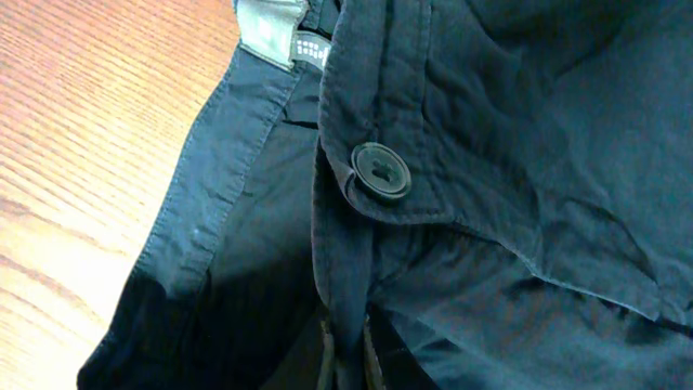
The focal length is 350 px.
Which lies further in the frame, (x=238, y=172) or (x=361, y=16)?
(x=238, y=172)

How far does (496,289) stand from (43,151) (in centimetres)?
27.4

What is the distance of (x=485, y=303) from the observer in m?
0.177

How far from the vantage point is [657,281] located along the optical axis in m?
0.175

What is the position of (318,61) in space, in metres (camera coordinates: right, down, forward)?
(-0.014, -0.066, 0.170)

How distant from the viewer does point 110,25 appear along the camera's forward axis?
0.626ft

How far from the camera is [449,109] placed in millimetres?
170

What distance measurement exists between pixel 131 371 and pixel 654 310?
281 millimetres

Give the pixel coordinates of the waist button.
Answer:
(378, 171)

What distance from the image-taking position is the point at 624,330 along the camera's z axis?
7.03 inches

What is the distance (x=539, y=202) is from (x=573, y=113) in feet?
0.151

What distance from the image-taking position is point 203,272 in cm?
20.0

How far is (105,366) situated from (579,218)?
269mm

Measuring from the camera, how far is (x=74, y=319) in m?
0.236

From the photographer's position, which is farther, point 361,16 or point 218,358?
point 218,358

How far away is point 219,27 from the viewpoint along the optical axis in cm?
18.3

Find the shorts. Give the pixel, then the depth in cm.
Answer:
(520, 163), 17.5 cm

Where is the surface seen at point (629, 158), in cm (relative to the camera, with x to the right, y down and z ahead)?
(13.8, -1.8, 17.0)
